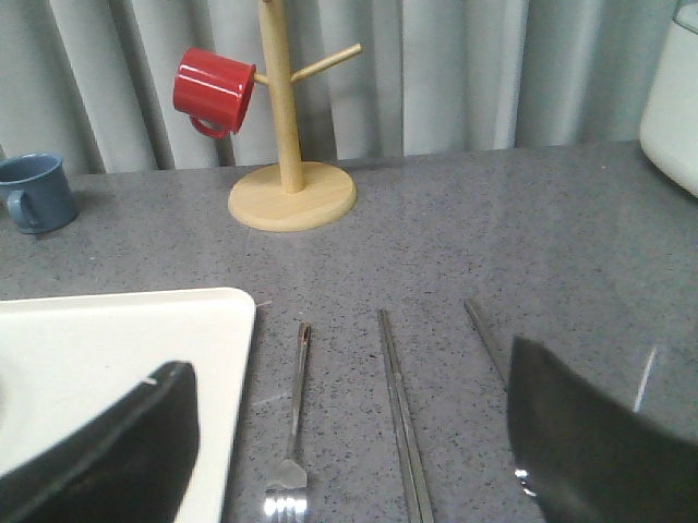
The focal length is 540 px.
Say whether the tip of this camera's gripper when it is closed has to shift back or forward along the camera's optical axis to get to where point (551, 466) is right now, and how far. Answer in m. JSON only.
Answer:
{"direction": "back", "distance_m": 0.020}

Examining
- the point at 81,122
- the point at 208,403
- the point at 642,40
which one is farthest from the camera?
the point at 81,122

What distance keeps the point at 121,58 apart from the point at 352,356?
0.484 m

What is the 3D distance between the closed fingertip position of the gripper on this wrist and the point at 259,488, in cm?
25.2

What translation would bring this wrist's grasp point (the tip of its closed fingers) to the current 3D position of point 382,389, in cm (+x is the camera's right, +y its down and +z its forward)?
(2.4, 7.1, 27.5)

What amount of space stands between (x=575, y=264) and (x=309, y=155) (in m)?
0.382

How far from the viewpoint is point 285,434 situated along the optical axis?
36.5 cm

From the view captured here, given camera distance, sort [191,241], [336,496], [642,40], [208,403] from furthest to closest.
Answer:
1. [642,40]
2. [191,241]
3. [208,403]
4. [336,496]

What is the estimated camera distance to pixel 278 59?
53.9cm

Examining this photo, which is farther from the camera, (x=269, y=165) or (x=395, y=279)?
(x=269, y=165)

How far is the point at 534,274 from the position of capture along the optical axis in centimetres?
49.1

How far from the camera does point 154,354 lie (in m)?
0.431

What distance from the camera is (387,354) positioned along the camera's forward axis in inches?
16.37

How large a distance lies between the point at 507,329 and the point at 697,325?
0.146m

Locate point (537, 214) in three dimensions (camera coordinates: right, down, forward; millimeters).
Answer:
(204, -37, 575)

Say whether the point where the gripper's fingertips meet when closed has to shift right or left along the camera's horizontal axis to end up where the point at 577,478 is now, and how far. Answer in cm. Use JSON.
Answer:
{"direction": "right", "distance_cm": 3.4}

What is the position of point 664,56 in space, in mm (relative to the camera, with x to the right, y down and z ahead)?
(338, -205, 574)

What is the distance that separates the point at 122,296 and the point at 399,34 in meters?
0.433

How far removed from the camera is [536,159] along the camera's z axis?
2.240 ft

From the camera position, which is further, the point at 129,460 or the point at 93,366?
the point at 93,366

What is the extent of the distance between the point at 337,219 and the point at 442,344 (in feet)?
0.708

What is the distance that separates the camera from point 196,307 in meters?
0.474

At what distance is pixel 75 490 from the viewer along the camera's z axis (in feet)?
0.227

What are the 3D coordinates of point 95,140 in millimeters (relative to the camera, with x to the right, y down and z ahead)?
(-335, -146, 724)

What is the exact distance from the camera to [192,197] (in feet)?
2.143

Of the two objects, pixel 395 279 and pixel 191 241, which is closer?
pixel 395 279

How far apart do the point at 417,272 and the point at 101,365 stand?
10.96 inches
